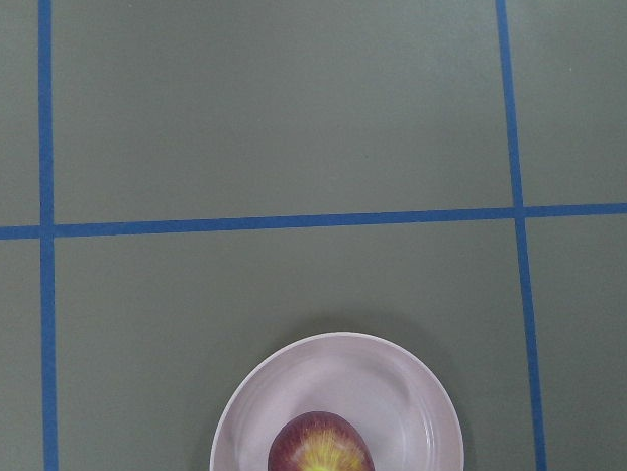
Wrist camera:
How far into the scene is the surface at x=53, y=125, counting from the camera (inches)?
15.0
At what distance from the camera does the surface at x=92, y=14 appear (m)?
0.393
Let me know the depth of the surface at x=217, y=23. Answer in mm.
406
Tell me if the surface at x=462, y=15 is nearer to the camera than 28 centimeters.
no
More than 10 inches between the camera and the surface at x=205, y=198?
yes
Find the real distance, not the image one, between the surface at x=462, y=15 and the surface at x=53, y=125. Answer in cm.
37.6
